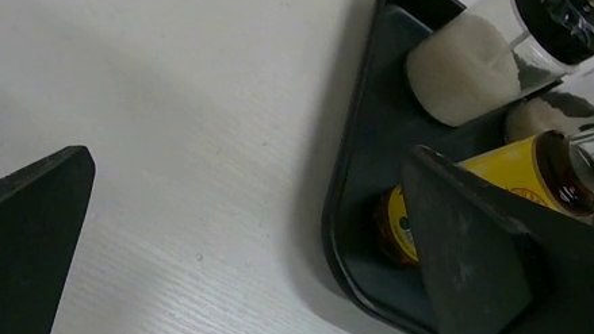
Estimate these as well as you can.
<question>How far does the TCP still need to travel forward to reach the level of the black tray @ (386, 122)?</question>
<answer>Around 11.4 centimeters forward.</answer>
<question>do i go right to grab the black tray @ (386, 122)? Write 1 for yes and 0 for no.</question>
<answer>1</answer>
